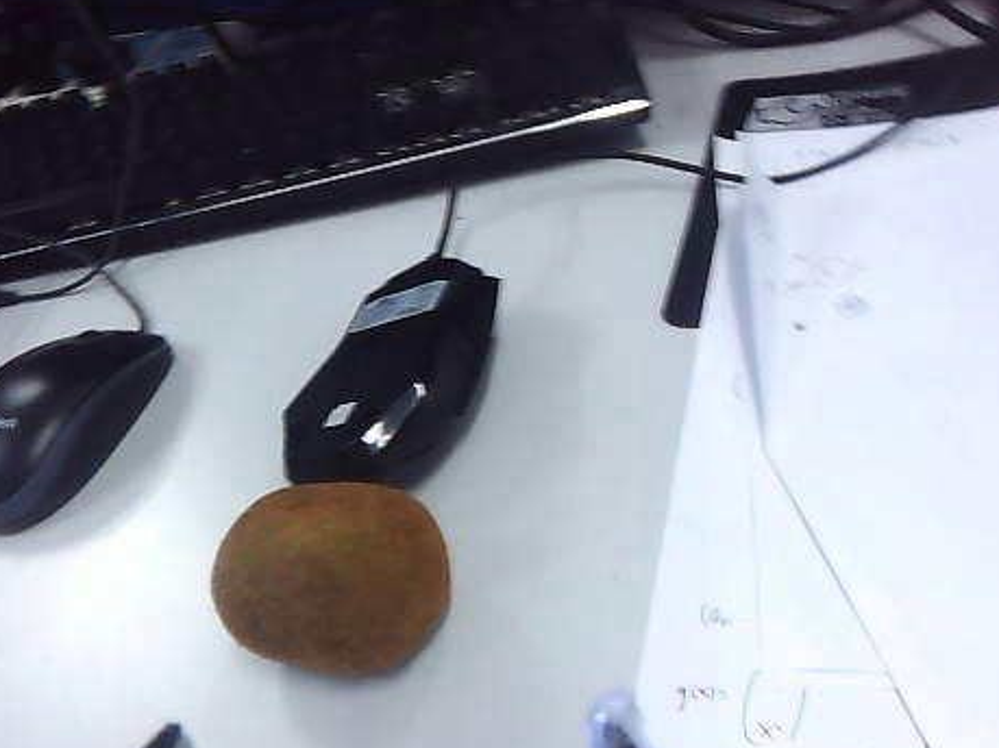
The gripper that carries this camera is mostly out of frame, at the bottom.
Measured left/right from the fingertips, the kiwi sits 1.5 inches left.
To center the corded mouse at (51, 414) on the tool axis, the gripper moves 6.5 inches left and 5.6 inches down.
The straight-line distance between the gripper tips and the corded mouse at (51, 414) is 13.1 inches.
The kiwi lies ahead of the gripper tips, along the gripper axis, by 5.7 inches.
